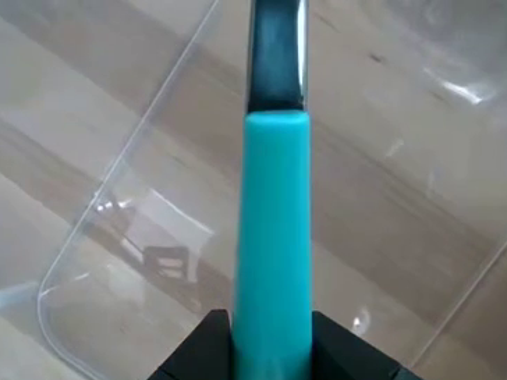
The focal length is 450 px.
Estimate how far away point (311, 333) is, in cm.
8.9
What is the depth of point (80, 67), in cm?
15.1
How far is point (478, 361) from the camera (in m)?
0.145
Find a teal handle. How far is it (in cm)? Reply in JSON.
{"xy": [273, 290], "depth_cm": 8.1}
